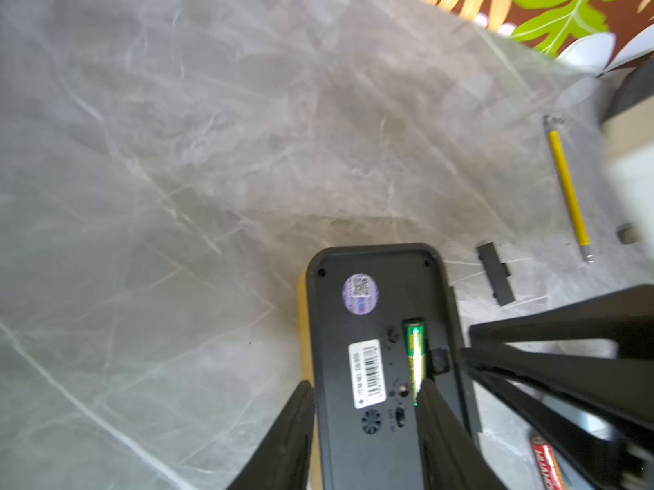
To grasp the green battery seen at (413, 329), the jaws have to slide right.
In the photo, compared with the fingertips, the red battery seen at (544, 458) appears lower.
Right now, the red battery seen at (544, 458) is 224mm from the gripper tips.
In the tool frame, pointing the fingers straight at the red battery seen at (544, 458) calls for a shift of 146mm right and 158mm down.
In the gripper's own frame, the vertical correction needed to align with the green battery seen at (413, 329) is 36mm down.
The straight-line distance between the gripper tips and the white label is 67mm.
